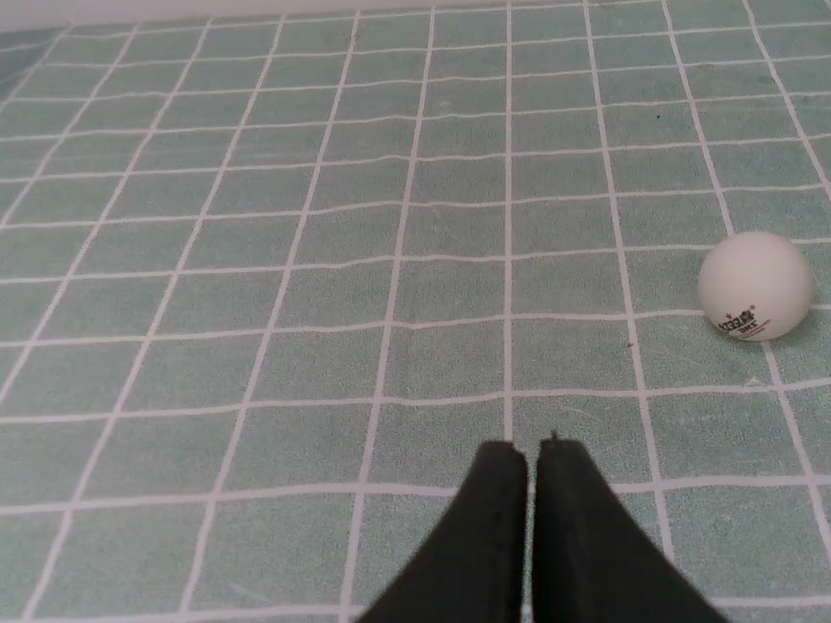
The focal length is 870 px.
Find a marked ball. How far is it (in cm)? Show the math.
Pixel: (754, 284)
Edges: (698, 286), (815, 286)
Size in pixels = 815 - 698 = 117 px
True size ≈ 4.0 cm
Depth = focal length * true size / size in pixels = 870 * 4.0 / 117 = 29.7 cm
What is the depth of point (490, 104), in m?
0.46
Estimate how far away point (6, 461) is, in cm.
29.5
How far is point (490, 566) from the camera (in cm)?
8.2
